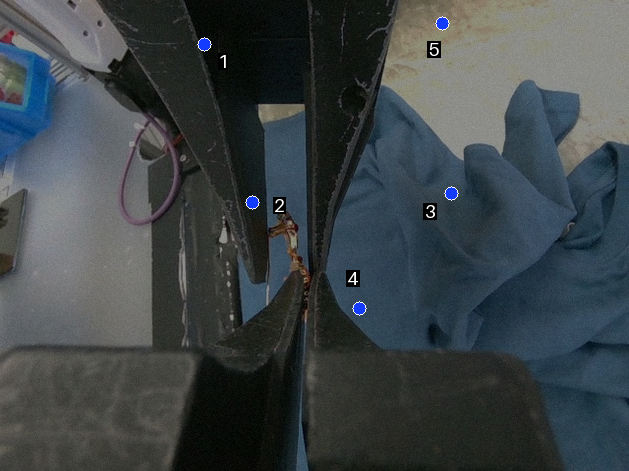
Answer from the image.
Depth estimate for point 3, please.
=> Estimated at 287 mm.
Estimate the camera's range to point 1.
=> I'd say 98 mm.
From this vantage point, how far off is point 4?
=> Approximately 357 mm.
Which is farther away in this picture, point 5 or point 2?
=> Point 5, by depth.
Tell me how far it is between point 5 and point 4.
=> My estimate is 322 mm.
